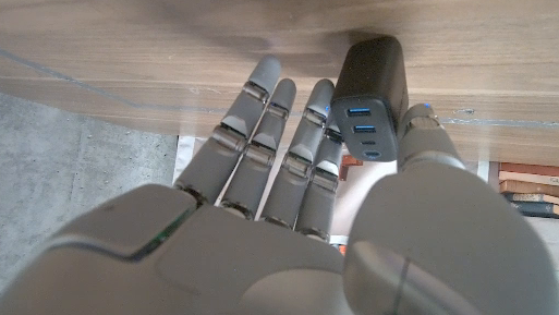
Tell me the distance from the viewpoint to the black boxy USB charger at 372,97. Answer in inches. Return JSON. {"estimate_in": 4.3}
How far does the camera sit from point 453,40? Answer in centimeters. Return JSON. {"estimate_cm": 12.5}
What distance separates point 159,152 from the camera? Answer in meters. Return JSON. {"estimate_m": 0.711}
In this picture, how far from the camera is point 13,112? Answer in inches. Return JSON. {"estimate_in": 16.5}
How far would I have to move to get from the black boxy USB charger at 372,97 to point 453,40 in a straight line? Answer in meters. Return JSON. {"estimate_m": 0.063}
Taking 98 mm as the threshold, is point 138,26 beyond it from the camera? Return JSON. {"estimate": true}
